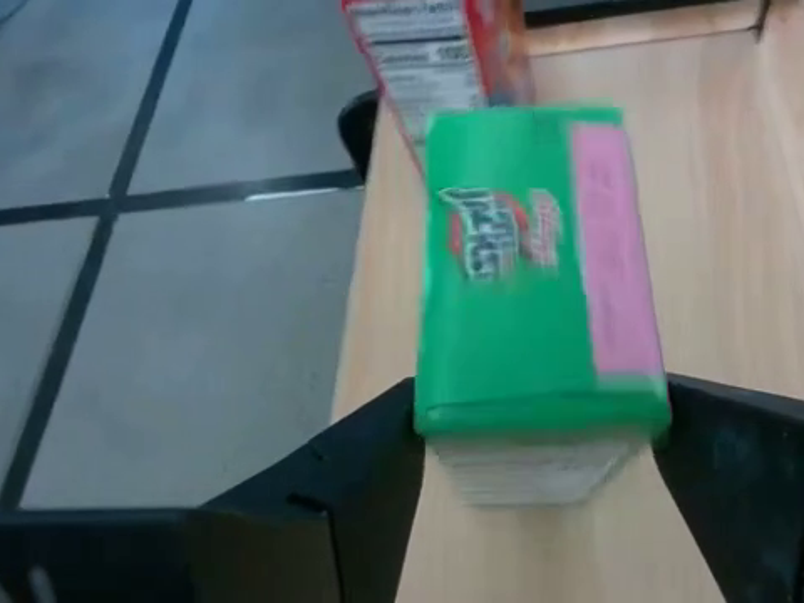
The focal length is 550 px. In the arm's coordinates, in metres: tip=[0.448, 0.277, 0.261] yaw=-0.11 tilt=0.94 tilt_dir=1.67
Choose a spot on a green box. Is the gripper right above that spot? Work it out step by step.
Green box: at (528, 267)
Spot straight below the gripper: (534, 403)
Gap right in the image ≈ 0.004 m
Gap up in the image ≈ 0.019 m
Image right, in the arm's axes = (cos(yaw), sin(yaw)) = (cos(-0.11), sin(-0.11)) = (0.994, -0.110)
Image up, in the arm's axes = (-sin(yaw), cos(yaw)) = (0.110, 0.994)
Move = gap right * image right + gap up * image up = 0.004 * (0.994, -0.110) + 0.019 * (0.110, 0.994) = (0.006, 0.018) m
Goal = tip + move = (0.448, 0.277) + (0.006, 0.018) = (0.454, 0.295) m
Length of the move = sqrt(0.006^2 + 0.018^2) = 0.019 m
Lined up (within 0.02 m)? 0.019 < 0.02, so yes
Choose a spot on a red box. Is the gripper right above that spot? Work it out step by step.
Red box: at (438, 49)
Spot straight below the gripper: (534, 403)
Gap right in the image ≈ -0.026 m
Gap up in the image ≈ 0.127 m
Image right, in the arm's axes = (cos(yaw), sin(yaw)) = (cos(-0.11), sin(-0.11)) = (0.994, -0.110)
Image up, in the arm's axes = (-sin(yaw), cos(yaw)) = (0.110, 0.994)
Move = gap right * image right + gap up * image up = -0.026 * (0.994, -0.110) + 0.127 * (0.110, 0.994) = (-0.012, 0.129) m
Goal = tip + move = (0.448, 0.277) + (-0.012, 0.129) = (0.436, 0.406) m
Length of the move = sqrt((-0.012)^2 + 0.129^2) = 0.130 m
Lined up (within 0.02 m)? 0.130 >= 0.02, so no
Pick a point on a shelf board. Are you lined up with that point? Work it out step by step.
Shelf board: at (747, 200)
Spot straight below the gripper: (534, 403)
Gap right in the image ≈ 0.080 m
Gap up in the image ≈ 0.124 m
Image right, in the arm's axes = (cos(yaw), sin(yaw)) = (cos(-0.11), sin(-0.11)) = (0.994, -0.110)
Image up, in the arm's axes = (-sin(yaw), cos(yaw)) = (0.110, 0.994)
Move = gap right * image right + gap up * image up = 0.080 * (0.994, -0.110) + 0.124 * (0.110, 0.994) = (0.093, 0.114) m
Goal = tip + move = (0.448, 0.277) + (0.093, 0.114) = (0.541, 0.391) m
Length of the move = sqrt(0.093^2 + 0.114^2) = 0.147 m
Lined up (within 0.02 m)? 0.147 >= 0.02, so no
